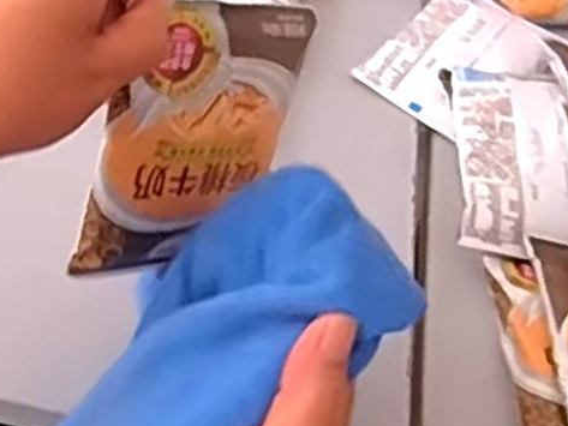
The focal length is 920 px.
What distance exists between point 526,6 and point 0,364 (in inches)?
17.27

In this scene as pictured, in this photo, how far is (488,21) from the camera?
63.8cm

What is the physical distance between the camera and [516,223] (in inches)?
20.11

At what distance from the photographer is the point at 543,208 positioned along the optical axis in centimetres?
51.5

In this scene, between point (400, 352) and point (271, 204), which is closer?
point (271, 204)

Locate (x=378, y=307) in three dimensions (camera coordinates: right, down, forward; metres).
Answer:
(0.031, 0.031, 0.313)

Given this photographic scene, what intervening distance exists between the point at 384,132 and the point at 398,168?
32mm

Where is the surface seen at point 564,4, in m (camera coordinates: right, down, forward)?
(0.199, -0.150, 0.676)

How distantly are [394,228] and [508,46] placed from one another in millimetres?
171

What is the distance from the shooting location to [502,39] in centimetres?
63.2

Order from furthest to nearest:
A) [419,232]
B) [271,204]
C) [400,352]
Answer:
[419,232], [400,352], [271,204]

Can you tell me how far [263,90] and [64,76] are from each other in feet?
0.38

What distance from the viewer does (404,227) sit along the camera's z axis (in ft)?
1.79

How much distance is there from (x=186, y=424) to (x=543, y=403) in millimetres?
210

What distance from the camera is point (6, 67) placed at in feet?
0.97

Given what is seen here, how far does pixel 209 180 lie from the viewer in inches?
15.88

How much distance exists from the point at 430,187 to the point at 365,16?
0.15 metres

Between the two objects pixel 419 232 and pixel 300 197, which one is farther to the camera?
pixel 419 232

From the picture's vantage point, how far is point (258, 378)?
0.31 m

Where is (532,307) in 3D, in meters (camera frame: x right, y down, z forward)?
(0.126, 0.048, 0.494)

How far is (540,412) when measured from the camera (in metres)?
0.46

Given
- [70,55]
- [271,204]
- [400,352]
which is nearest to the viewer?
[70,55]
